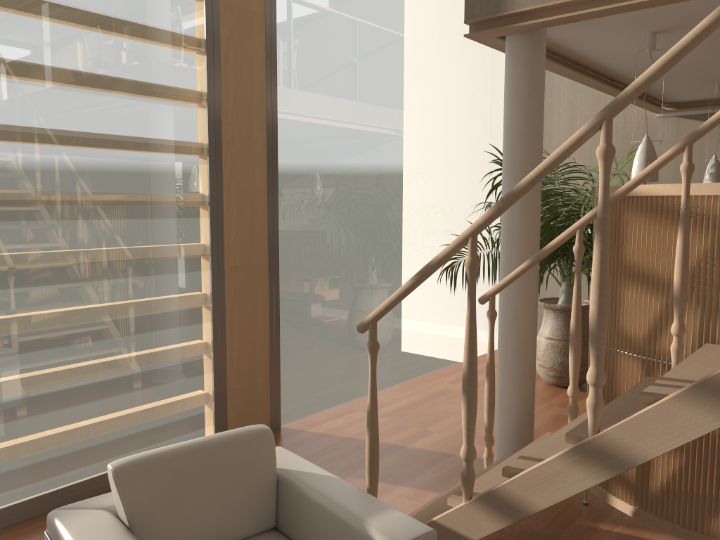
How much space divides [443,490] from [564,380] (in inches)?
88.0

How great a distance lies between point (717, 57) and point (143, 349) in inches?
154

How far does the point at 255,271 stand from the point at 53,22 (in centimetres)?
180

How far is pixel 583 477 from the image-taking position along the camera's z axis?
1.83m

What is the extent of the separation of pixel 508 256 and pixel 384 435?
5.42ft

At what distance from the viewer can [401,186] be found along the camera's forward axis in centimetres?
527

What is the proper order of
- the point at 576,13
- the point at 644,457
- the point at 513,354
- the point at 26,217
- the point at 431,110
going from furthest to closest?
the point at 431,110 > the point at 513,354 > the point at 26,217 > the point at 576,13 > the point at 644,457

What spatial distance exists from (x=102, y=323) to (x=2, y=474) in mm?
840

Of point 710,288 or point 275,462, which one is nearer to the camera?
point 275,462

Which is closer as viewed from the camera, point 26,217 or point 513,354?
point 26,217

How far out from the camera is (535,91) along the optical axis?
3.12m

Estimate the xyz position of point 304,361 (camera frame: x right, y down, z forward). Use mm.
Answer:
(-400, 660, 4521)

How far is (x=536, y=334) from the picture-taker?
10.8 ft

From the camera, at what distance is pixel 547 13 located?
293cm

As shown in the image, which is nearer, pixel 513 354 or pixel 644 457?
pixel 644 457

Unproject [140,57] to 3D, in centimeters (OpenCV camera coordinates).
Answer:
(-119, -115, 337)

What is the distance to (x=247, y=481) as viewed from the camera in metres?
2.17

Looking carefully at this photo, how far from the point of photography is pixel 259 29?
13.0ft

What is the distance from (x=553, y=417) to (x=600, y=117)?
3.32 metres

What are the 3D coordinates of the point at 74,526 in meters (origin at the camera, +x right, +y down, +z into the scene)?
(-0.86, 0.78, 1.88)

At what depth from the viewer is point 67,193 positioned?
312cm

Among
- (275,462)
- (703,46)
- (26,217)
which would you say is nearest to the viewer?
(275,462)

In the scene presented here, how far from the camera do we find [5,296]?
294 centimetres
